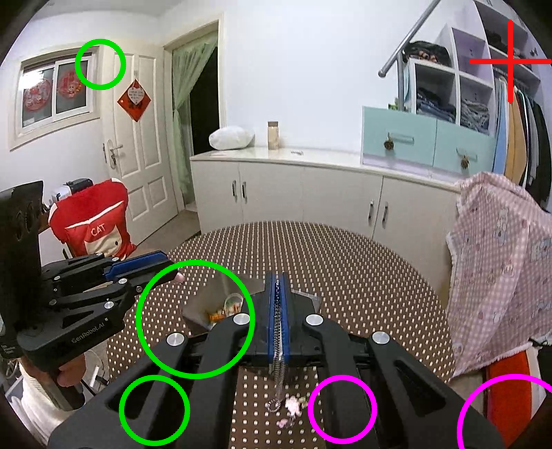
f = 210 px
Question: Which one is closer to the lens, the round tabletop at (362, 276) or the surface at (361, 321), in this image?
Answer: surface at (361, 321)

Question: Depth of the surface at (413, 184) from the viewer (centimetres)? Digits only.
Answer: 78.1

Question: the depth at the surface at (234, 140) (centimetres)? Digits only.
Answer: 138.0

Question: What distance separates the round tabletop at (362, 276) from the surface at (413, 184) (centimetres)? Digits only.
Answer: 67.7

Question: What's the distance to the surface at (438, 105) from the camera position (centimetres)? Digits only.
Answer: 65.6

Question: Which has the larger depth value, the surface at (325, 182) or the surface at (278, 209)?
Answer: surface at (278, 209)

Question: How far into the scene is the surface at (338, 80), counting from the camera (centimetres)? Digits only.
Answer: 109.0

